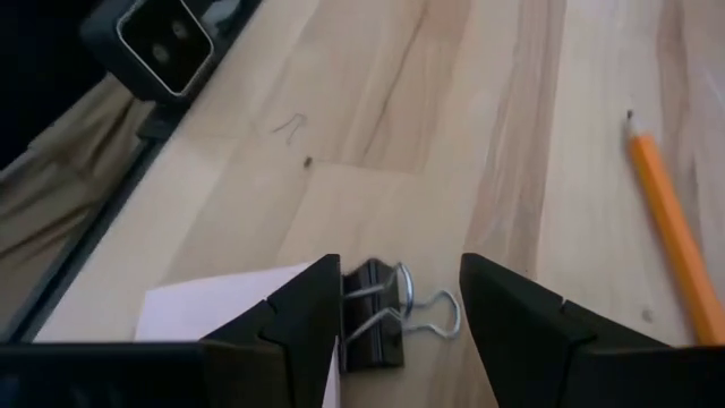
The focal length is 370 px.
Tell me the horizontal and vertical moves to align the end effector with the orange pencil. 86 millimetres right and 4 millimetres up, then it's aligned.
